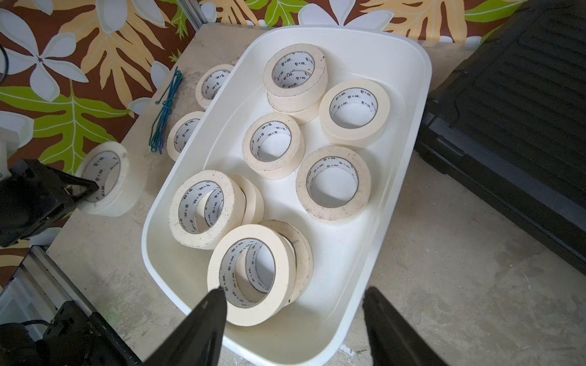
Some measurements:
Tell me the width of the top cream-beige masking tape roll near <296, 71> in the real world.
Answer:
110 mm
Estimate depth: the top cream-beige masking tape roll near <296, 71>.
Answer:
418 mm
